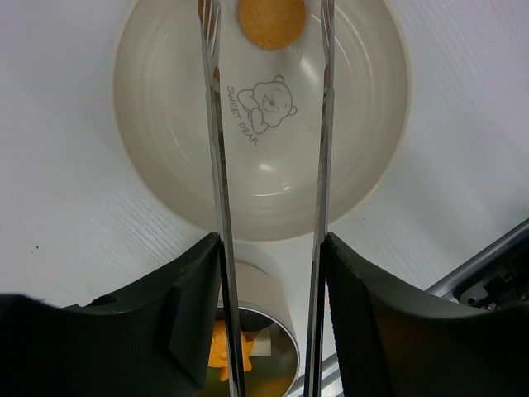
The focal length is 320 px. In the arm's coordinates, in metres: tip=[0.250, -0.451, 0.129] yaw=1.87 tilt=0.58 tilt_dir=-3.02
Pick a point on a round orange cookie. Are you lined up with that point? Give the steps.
Round orange cookie: at (273, 24)
Where the gripper would land: (256, 181)
Error right in the picture ≈ 0.013 m
Error up in the picture ≈ 0.109 m
Picture right, in the arm's axes = (cos(yaw), sin(yaw)) = (cos(1.87), sin(1.87)) = (-0.295, 0.956)
Picture up, in the arm's axes = (-sin(yaw), cos(yaw)) = (-0.956, -0.295)
Move = error right × picture right + error up × picture up = 0.013 × (-0.295, 0.956) + 0.109 × (-0.956, -0.295) = (-0.108, -0.020) m
Goal = tip + move = (0.250, -0.451) + (-0.108, -0.020) = (0.142, -0.471) m
Length of the move = √((-0.108)² + (-0.020)²) = 0.110 m
Lined up (within 0.02 m)? 0.110 ≥ 0.02, so no
